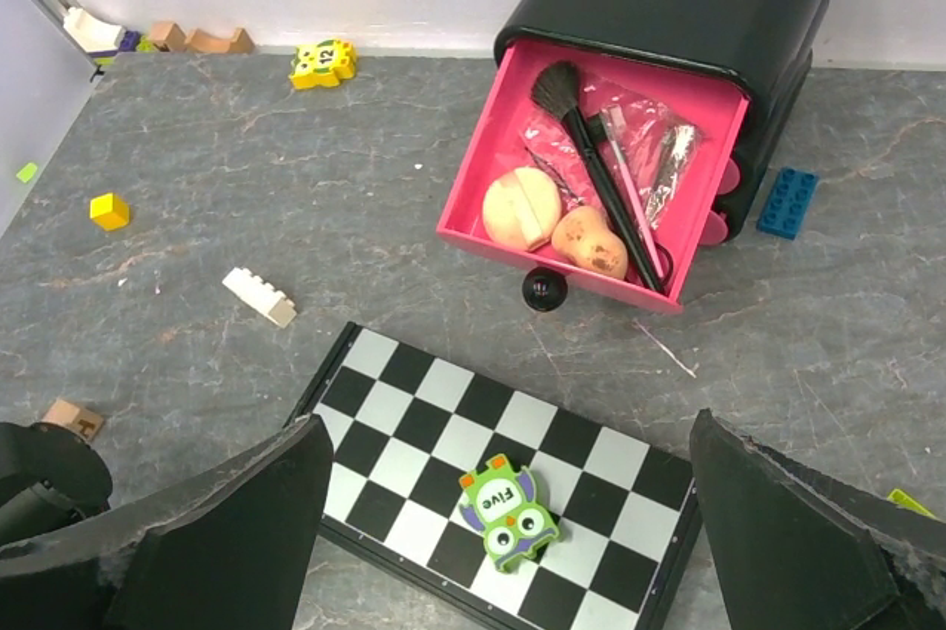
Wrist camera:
<question>With sorted(objs, key=lambda o: o.x), would the pink tray at (x=700, y=97) appear before or after a detection at the image's centre column?</question>
<answer>After</answer>
<question>For a person standing where the camera is and facing the same way, which hand, left or right, is farther from the pink tray at (x=700, y=97)?</question>
<answer>Left</answer>
